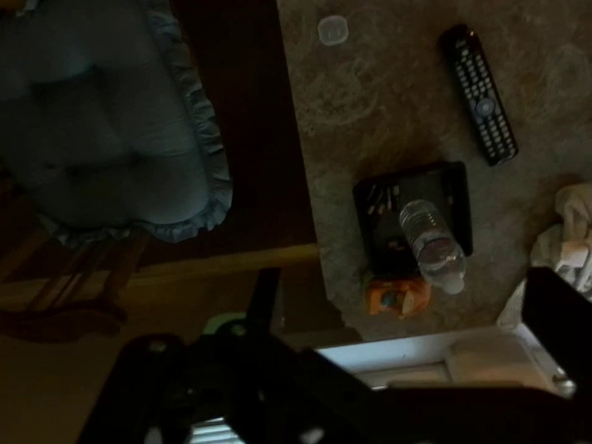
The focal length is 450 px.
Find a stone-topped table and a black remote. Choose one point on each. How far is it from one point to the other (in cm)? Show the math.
Stone-topped table: pixel (576, 86), depth ≈ 66.2 cm
Black remote: pixel (479, 95), depth ≈ 63.7 cm
Offset across the image ≈ 15.1 cm
Depth offset = 66.2 - 63.7 = 2.5 cm
Distance = √(offset across the image² + depth offset²) = √(15.1² + 2.5²) = 15.3 cm
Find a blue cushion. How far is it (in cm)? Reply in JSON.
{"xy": [90, 123], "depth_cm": 78.4}
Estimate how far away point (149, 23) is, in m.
0.717
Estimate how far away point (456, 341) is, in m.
0.958
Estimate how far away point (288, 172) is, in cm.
125.4
